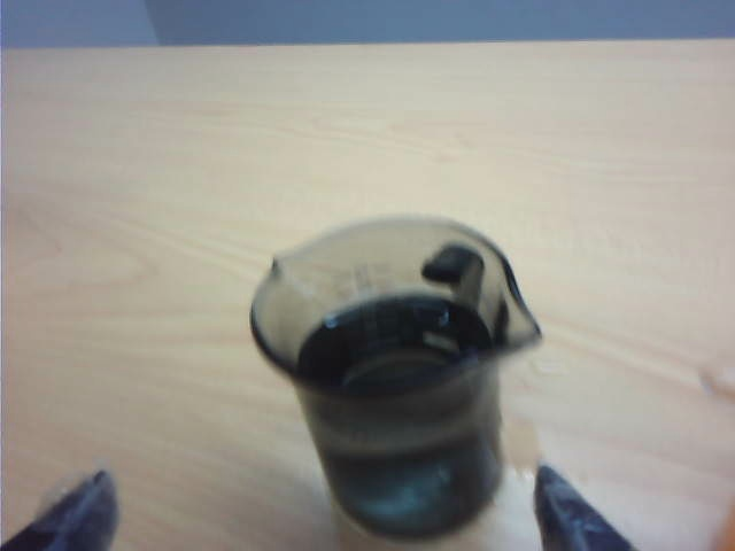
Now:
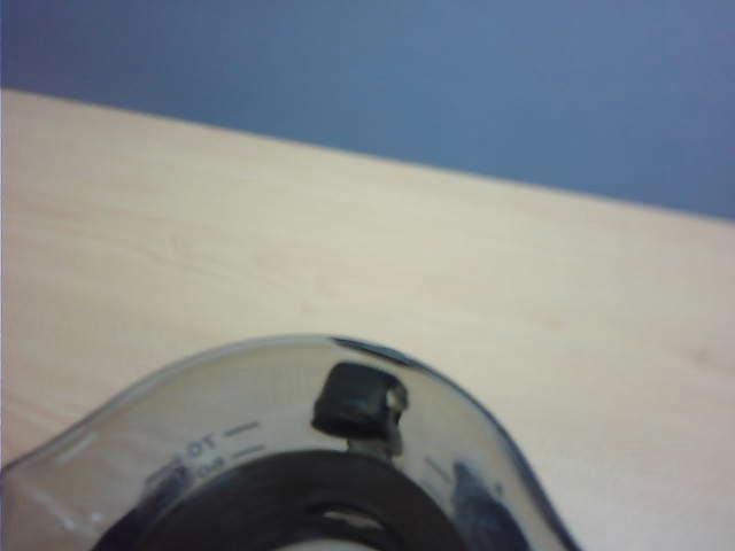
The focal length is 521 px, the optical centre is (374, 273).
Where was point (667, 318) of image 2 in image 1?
out of view
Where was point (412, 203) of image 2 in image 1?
[579, 68]
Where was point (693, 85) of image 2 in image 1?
out of view
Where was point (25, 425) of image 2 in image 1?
[163, 251]
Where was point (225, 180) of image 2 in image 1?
[370, 76]
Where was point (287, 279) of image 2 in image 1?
[424, 139]
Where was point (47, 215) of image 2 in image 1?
[209, 115]
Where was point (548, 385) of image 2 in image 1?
out of view
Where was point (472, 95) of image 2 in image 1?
out of view
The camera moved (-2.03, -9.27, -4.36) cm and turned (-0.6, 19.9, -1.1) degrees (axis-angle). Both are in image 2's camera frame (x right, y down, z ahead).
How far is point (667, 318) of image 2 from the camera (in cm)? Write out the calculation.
Match in image 1: out of view, so can't triangulate
Depth ≈ 36.9 cm
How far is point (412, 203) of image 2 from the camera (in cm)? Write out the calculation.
Match in image 1: (579, 68)
Lens distortion: small
Without the rotation = (579, 68) rotated by (0.6, -19.9, 1.1) degrees = (392, 78)
Parallax in y = 78 − 203 = -125 px
Pixels from centre = 78 − 273 = -195 px
Depth = (focal length × move down − pixels from centre × move ahead) / parallax = (521 × (-9.27) − (-195) × (-4.36)) / (-125) = (-4829.67 − 850.2) / (-125) = -5679.87 / (-125) = 45.4 cm
